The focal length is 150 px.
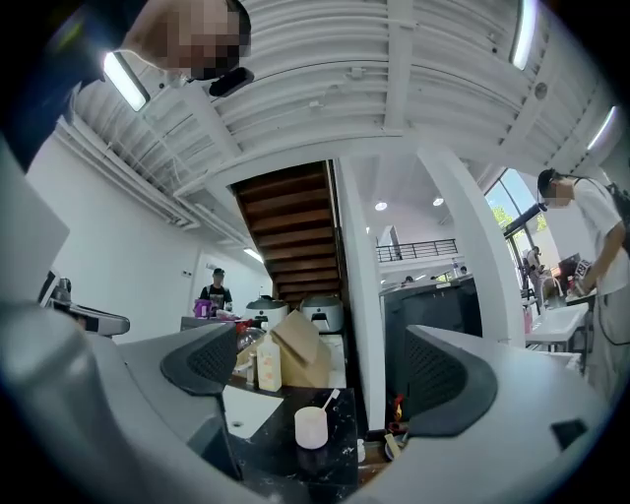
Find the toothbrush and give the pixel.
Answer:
[331, 397]

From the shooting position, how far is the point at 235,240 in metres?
2.727

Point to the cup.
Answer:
(311,427)

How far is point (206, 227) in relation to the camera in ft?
8.552

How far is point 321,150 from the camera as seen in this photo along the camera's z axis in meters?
1.263

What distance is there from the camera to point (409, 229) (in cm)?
643.7

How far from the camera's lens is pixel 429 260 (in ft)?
19.200

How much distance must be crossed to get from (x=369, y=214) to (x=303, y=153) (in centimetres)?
583.1

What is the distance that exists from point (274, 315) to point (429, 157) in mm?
2318

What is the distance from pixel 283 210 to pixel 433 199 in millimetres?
6854

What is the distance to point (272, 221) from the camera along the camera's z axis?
6.672 feet

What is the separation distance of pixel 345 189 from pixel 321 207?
68.7 centimetres

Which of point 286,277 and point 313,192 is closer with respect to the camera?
point 313,192

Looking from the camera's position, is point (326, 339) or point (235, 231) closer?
point (326, 339)

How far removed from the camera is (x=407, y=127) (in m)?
1.124

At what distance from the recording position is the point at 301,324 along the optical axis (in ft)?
3.119

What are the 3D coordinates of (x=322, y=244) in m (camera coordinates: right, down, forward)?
(0.093, -0.133, 2.259)

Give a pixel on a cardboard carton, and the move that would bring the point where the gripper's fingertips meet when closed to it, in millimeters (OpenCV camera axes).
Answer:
(292,351), offset (-107, 427, 533)

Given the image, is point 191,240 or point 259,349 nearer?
point 259,349

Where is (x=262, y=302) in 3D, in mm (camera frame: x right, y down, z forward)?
(-654, 599, 1692)
